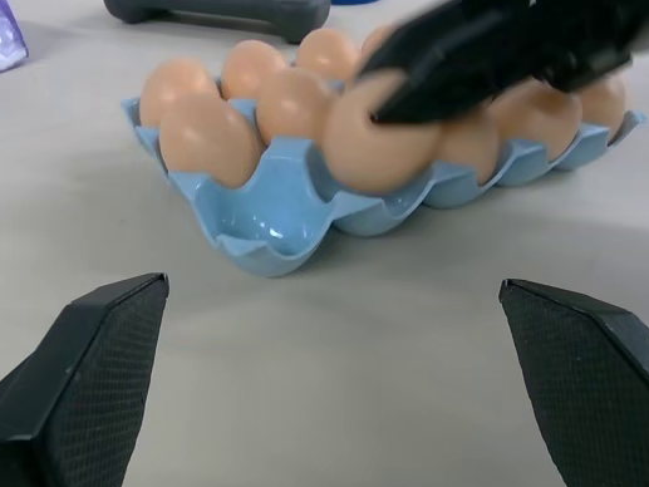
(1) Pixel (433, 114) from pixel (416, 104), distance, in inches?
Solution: 0.3 inches
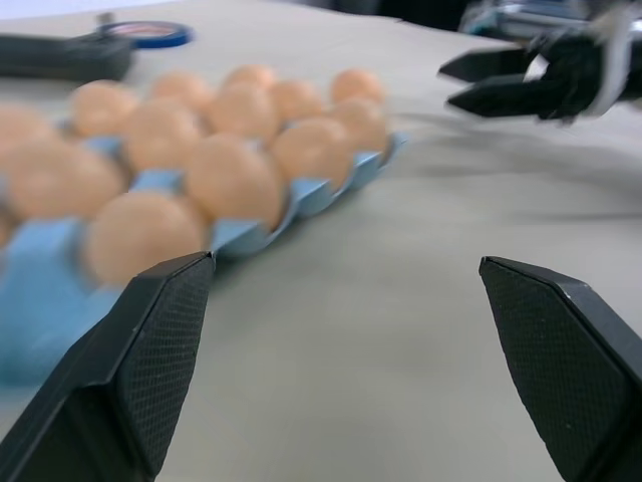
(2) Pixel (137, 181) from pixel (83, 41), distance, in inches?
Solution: 11.6 inches
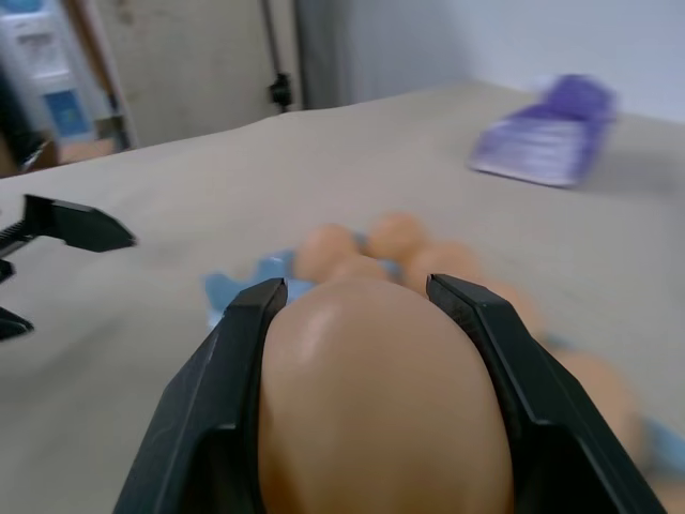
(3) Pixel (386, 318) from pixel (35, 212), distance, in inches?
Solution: 10.6 inches
